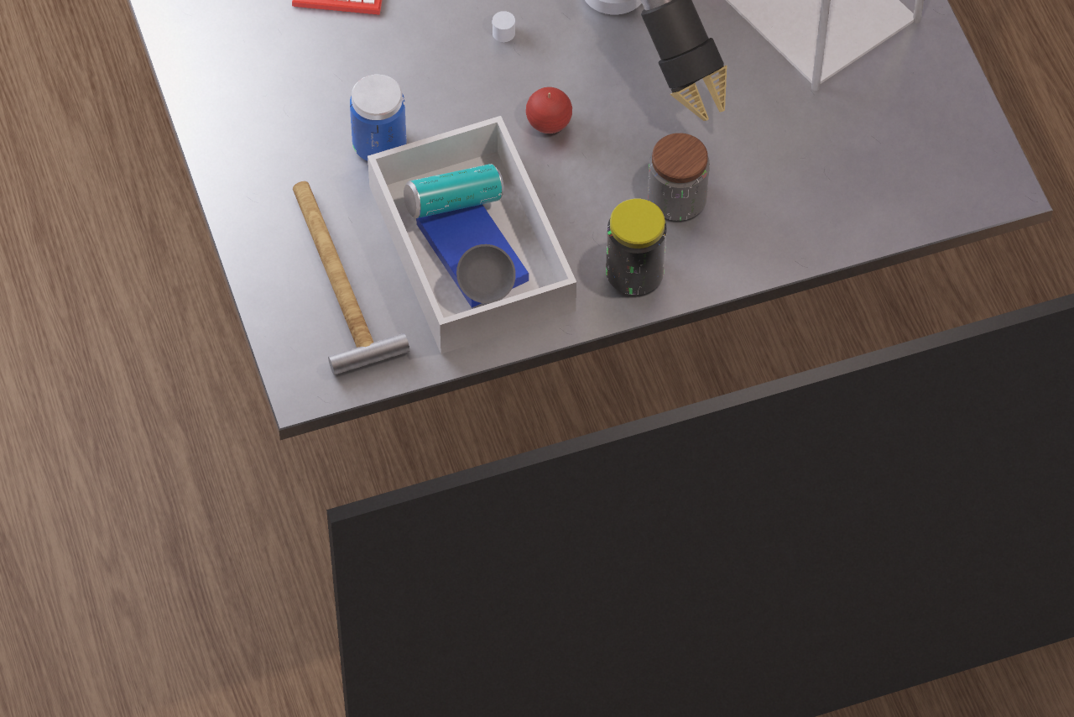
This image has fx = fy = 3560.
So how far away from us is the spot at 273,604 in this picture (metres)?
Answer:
5.54
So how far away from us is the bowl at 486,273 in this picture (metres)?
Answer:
4.95
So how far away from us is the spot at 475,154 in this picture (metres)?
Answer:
5.09
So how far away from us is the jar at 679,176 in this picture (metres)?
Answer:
4.96
